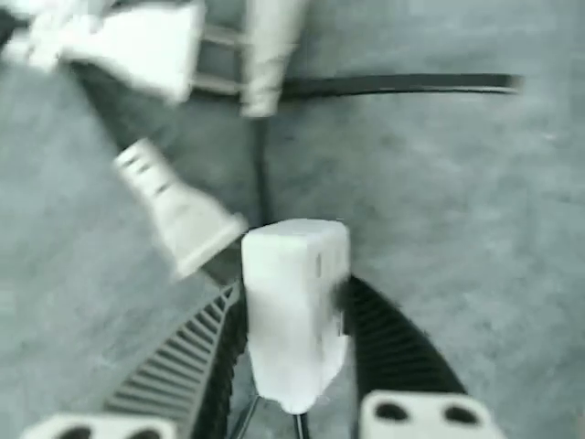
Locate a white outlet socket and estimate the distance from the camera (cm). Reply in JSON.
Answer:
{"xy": [297, 320], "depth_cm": 11.0}

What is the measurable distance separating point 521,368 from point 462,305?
3.3 cm

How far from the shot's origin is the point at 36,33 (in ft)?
0.380

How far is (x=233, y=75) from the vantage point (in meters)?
0.121

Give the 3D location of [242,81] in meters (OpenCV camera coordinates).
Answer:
(-0.014, -0.040, 0.122)

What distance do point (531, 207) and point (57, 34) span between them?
15.3 centimetres

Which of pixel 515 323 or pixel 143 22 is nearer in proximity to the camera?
pixel 143 22

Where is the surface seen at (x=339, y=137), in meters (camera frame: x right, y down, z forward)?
(0.015, -0.025, 0.127)

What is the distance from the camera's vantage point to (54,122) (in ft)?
0.394

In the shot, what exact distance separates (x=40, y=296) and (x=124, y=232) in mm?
33

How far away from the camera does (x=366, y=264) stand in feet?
0.442

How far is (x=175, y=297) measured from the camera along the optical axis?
0.434 feet

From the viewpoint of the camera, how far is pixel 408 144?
0.129 m

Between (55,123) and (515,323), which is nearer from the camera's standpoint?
(55,123)

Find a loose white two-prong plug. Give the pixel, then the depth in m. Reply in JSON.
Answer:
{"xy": [183, 215], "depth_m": 0.128}

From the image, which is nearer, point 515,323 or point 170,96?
point 170,96

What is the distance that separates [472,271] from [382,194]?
0.133ft

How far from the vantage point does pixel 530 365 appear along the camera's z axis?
5.71 inches

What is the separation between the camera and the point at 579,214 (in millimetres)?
137
